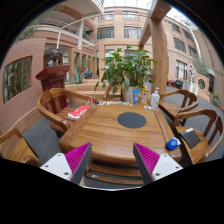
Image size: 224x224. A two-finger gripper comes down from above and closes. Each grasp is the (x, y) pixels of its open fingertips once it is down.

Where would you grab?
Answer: [[166, 141], [174, 151]]

